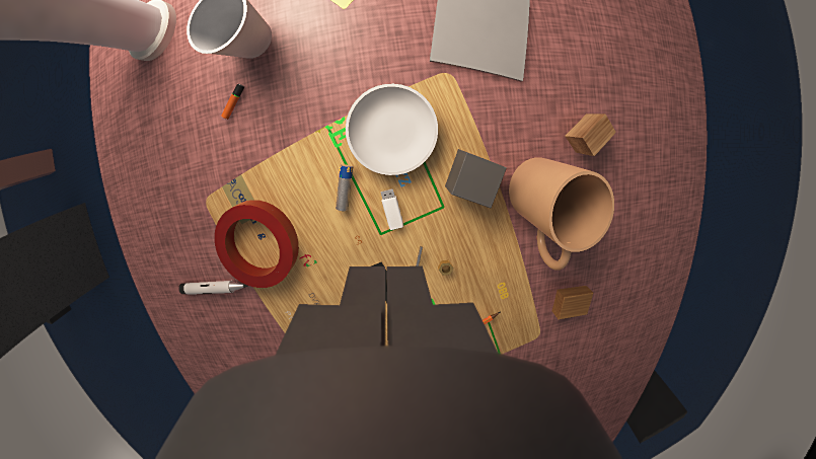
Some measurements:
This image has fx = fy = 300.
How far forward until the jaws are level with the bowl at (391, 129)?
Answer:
About 8.8 in along the axis.
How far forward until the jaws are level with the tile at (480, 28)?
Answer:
About 8.4 in along the axis.
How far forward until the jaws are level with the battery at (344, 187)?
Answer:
About 8.5 in along the axis.
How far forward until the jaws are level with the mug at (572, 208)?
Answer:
About 7.3 in along the axis.
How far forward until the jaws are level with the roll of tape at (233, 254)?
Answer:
About 8.9 in along the axis.
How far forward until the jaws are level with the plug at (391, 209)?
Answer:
About 8.6 in along the axis.
